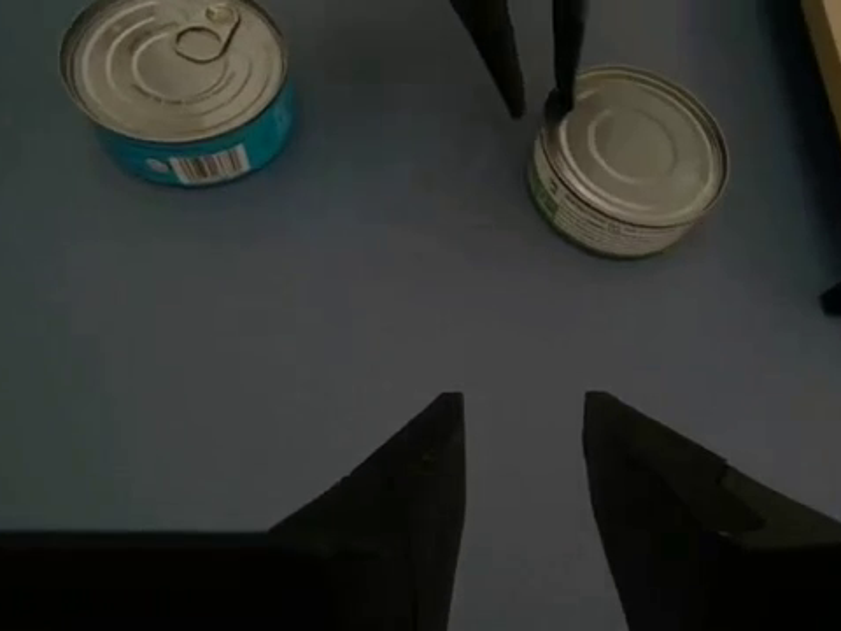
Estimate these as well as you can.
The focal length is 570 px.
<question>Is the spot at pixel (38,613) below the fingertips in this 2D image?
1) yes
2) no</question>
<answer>1</answer>
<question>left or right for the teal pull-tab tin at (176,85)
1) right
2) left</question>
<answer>2</answer>
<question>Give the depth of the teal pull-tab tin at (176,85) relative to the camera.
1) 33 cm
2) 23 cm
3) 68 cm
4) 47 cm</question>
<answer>2</answer>
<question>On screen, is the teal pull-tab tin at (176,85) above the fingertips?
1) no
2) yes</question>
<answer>2</answer>
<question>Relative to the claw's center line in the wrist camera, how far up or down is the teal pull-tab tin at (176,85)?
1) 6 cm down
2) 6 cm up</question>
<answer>2</answer>
